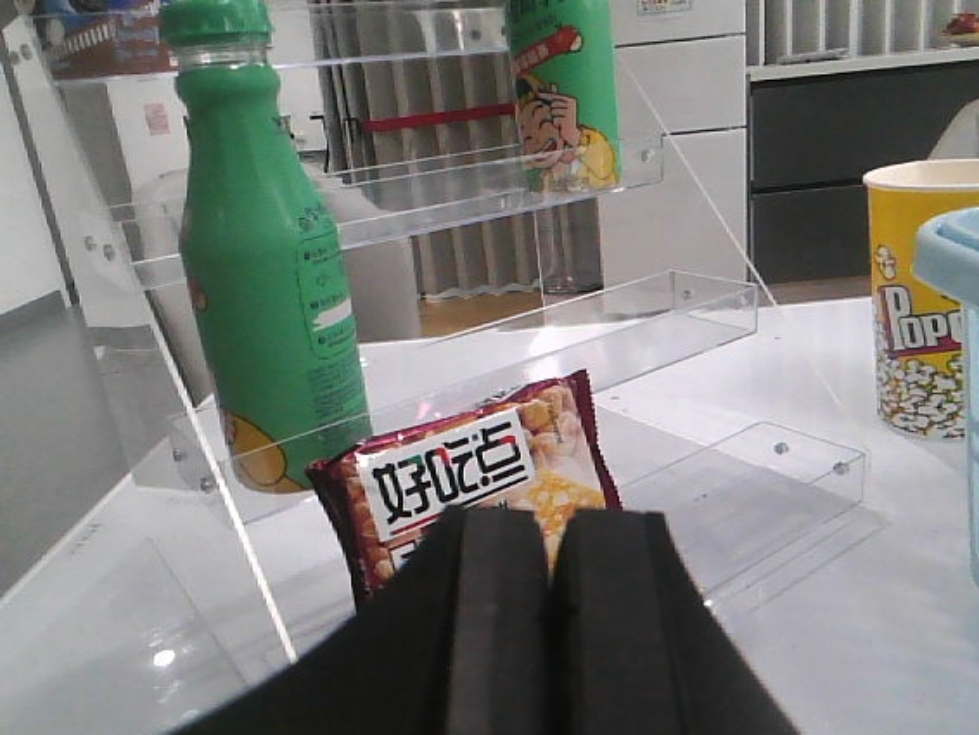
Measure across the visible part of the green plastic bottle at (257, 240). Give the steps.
Physical size: about 6.4 cm
Endpoints: (182, 256), (337, 225)
Apparent size = sqrt((337 - 182)^2 + (256 - 225)^2) = 158 px
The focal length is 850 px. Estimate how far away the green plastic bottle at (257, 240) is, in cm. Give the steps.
Distance = focal length * physical size / apparent size = 850 * 6.4 / 158 = 34.4 cm
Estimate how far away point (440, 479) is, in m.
0.363
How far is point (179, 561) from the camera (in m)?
0.536
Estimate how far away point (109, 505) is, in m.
0.618
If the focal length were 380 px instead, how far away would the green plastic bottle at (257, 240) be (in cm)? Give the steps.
Distance = focal length * physical size / apparent size = 380 * 6.4 / 158 = 15.4 cm
